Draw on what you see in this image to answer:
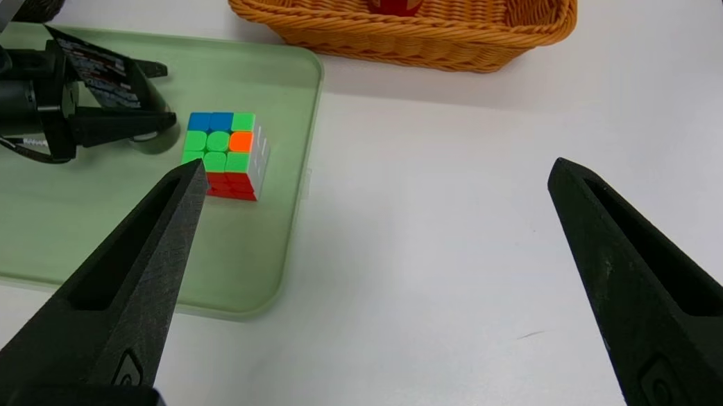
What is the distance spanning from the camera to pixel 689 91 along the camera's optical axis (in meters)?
0.45

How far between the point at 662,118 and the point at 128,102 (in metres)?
0.48

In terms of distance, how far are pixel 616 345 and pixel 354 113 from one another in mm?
369

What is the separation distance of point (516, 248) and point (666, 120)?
20.5 cm

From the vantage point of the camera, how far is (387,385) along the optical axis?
1.129ft

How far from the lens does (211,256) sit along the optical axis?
37.9 centimetres

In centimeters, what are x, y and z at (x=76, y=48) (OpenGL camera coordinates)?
(-21.1, 11.5, -31.7)

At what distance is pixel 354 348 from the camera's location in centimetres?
35.4

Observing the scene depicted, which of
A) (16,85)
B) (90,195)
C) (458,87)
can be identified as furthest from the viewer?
(458,87)

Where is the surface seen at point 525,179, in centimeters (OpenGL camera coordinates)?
(14.7, 2.2, -41.3)

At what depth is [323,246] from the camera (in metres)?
0.39

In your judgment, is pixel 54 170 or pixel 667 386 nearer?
pixel 667 386

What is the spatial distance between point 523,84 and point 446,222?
17.0 cm

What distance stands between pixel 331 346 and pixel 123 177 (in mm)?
245

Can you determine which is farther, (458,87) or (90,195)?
(458,87)

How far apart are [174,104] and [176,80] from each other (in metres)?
0.03

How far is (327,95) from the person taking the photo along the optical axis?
445 mm

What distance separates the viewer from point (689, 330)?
73mm

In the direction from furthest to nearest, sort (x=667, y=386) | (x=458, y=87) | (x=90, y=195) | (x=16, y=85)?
1. (x=458, y=87)
2. (x=90, y=195)
3. (x=16, y=85)
4. (x=667, y=386)

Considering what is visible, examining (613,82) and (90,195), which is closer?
(90,195)

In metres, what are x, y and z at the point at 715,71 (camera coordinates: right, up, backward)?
(0.353, 0.133, -0.463)

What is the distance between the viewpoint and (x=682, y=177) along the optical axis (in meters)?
0.42

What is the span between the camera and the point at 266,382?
0.34 m
